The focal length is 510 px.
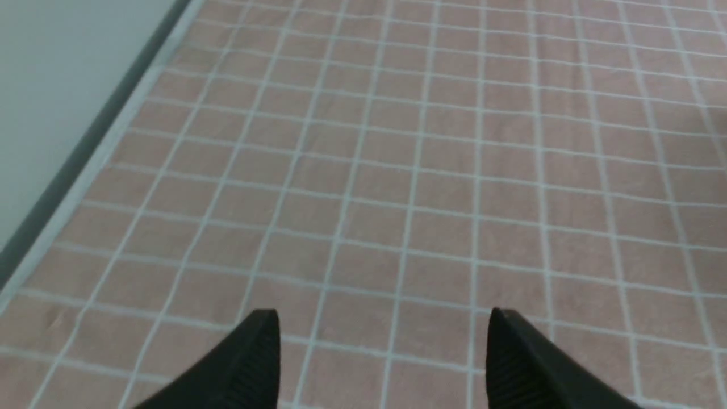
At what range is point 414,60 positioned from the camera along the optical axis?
1.621 feet

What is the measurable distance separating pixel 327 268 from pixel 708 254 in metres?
0.265

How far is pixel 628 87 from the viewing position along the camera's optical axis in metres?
0.468

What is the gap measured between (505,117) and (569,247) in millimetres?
137

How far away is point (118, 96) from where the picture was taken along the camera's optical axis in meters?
0.469

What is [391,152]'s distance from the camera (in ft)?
1.373

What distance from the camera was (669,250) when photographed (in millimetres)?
360

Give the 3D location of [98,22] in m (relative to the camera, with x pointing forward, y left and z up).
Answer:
(0.448, 0.233, 0.164)

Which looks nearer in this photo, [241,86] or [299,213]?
[299,213]

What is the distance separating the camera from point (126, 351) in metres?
0.314

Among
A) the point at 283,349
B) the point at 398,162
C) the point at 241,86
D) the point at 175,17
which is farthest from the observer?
the point at 175,17

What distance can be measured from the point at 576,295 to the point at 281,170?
0.764ft

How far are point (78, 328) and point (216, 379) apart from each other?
291mm

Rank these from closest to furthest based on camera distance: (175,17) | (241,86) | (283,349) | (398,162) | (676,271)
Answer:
1. (283,349)
2. (676,271)
3. (398,162)
4. (241,86)
5. (175,17)

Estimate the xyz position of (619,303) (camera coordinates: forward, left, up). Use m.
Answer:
(0.334, -0.163, -0.060)

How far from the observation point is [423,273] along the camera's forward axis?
0.348 m

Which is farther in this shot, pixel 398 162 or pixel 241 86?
pixel 241 86

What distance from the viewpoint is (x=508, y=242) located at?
0.364m

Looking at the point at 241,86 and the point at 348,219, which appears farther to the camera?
the point at 241,86

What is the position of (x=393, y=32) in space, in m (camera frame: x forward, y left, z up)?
(0.522, -0.026, 0.181)

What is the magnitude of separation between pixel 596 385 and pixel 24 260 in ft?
1.266

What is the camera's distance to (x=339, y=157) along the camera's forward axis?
41.5cm

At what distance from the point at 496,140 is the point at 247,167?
206mm
